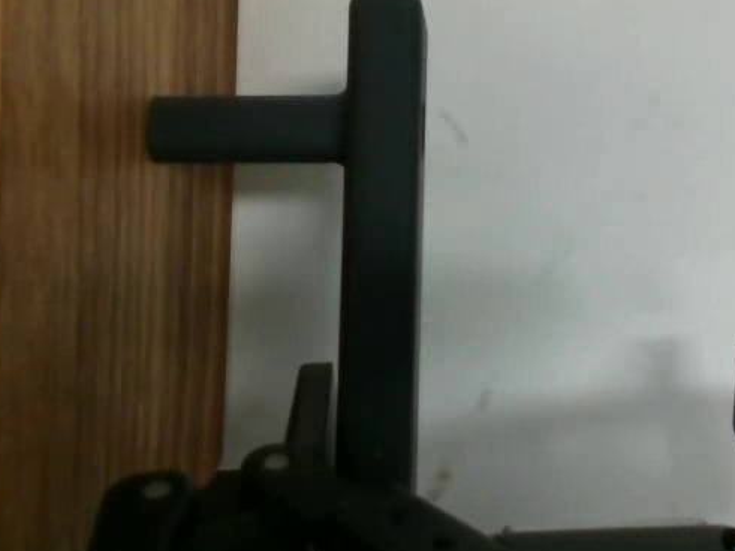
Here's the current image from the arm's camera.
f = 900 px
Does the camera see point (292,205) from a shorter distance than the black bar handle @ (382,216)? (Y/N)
N.
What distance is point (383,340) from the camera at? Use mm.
About 164 mm.
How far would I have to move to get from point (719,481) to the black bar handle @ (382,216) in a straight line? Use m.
About 0.111 m.
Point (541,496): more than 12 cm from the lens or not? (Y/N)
Y.
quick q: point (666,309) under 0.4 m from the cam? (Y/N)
Y.
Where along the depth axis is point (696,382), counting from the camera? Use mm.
About 217 mm.
